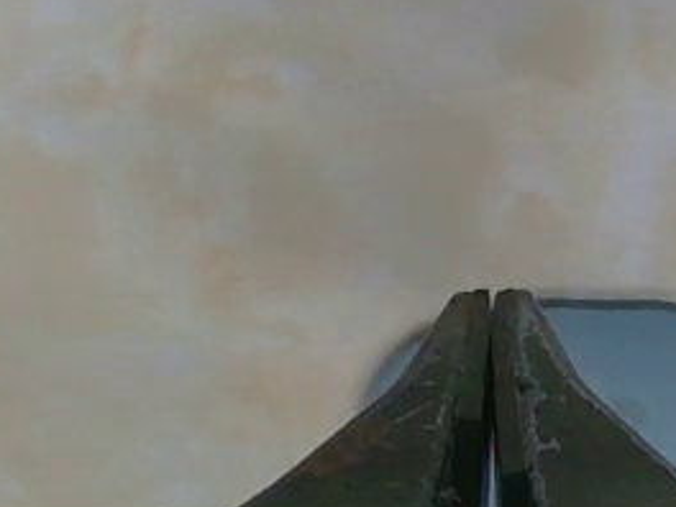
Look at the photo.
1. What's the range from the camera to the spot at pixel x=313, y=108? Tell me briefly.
The spot at pixel x=313, y=108 has a depth from the camera of 18.6 cm.
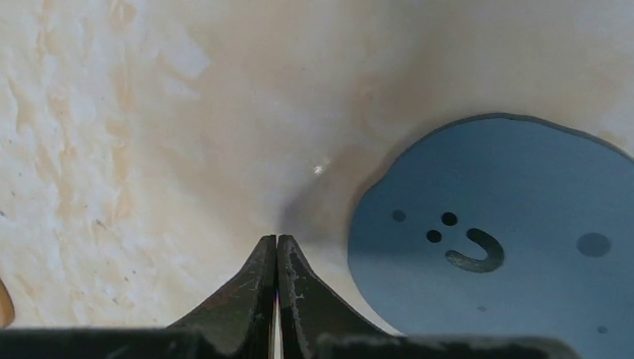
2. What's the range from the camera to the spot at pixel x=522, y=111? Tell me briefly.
The spot at pixel x=522, y=111 has a depth from the camera of 10.6 cm.
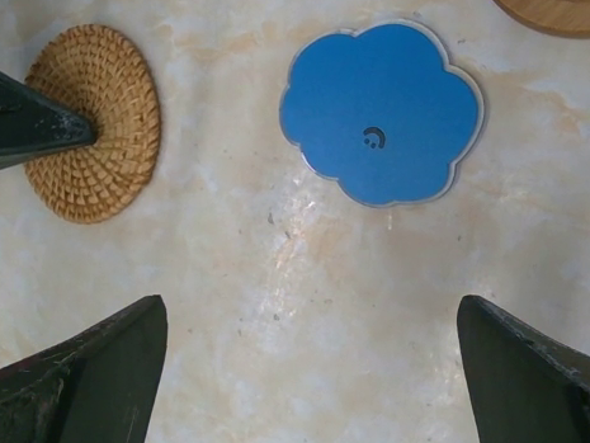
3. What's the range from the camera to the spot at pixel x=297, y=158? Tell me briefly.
The spot at pixel x=297, y=158 has a depth from the camera of 24.8 cm.
